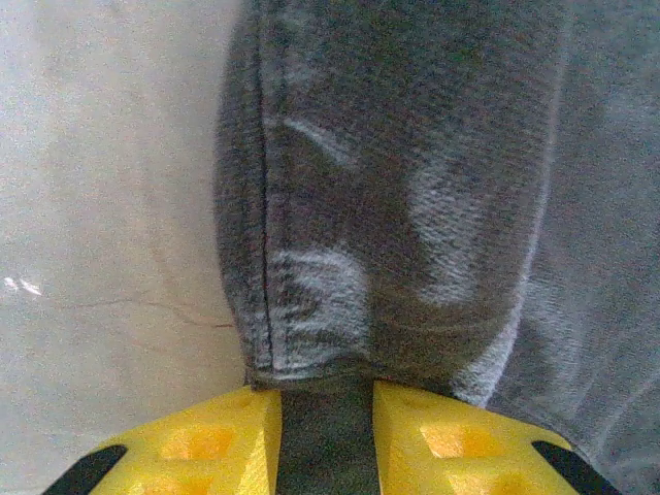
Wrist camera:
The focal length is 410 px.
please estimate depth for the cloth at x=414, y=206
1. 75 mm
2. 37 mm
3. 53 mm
1
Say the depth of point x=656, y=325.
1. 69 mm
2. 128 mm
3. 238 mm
2
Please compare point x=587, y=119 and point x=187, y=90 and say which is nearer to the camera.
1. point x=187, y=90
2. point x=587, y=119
1
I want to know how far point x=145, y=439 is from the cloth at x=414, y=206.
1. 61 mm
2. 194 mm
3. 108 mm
1
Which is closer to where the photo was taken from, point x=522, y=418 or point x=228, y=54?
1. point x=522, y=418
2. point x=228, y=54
2
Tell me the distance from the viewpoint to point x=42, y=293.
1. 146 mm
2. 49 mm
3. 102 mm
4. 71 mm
4
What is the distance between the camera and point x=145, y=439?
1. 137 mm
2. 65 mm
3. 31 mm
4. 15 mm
2
